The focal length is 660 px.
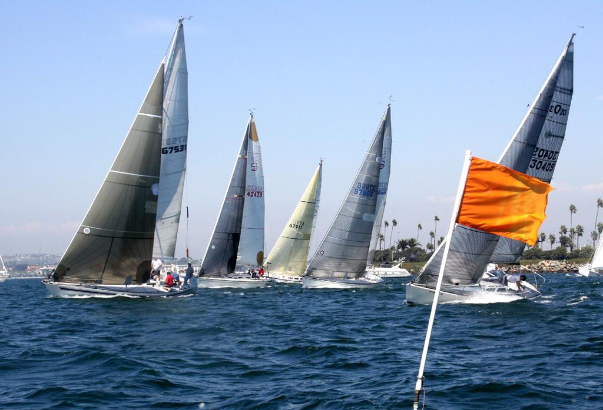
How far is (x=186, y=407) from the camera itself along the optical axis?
39.3 ft

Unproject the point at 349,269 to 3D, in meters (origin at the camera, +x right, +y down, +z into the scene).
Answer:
(3.42, 4.57, 47.22)

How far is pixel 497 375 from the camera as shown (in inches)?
576

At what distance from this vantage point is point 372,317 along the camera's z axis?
87.1 ft

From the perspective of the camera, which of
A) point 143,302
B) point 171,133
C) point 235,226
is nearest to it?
point 143,302

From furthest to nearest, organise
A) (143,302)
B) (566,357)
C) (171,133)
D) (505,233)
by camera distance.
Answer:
(171,133) > (143,302) > (566,357) > (505,233)

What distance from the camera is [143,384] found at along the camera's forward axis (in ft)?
44.6

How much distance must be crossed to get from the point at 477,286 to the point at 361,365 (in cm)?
1695

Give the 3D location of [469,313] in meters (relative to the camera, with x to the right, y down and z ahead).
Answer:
(6.68, 4.34, 26.44)

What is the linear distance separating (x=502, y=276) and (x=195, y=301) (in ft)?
51.3

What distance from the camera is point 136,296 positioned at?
32188mm

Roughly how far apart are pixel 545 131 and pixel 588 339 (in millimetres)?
16067

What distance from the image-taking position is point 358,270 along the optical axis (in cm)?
4772

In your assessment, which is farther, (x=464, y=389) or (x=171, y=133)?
(x=171, y=133)

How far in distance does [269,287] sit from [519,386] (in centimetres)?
3624

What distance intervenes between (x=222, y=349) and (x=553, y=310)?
1612 cm

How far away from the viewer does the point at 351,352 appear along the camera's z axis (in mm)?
17812

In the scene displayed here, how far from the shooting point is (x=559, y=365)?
51.9ft

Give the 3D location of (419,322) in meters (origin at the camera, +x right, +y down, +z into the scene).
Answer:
(4.34, 4.32, 24.36)

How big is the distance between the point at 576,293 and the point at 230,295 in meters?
21.0

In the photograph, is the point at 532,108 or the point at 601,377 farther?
the point at 532,108

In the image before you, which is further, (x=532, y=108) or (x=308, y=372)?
(x=532, y=108)

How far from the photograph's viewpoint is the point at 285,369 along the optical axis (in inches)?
606
